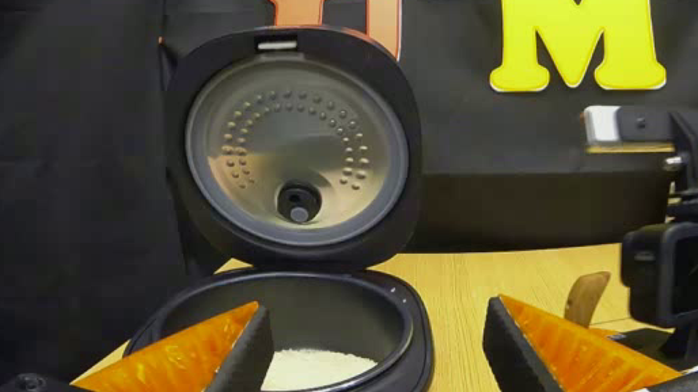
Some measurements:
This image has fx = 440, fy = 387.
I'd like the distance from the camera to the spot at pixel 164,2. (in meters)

0.853 meters.

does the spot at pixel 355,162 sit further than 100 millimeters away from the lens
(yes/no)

Yes.

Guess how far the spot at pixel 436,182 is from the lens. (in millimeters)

792 millimeters.

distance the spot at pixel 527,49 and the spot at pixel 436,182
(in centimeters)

32.5 centimeters.

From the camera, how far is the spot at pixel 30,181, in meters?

0.699 meters.

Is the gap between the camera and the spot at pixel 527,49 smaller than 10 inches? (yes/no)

No.

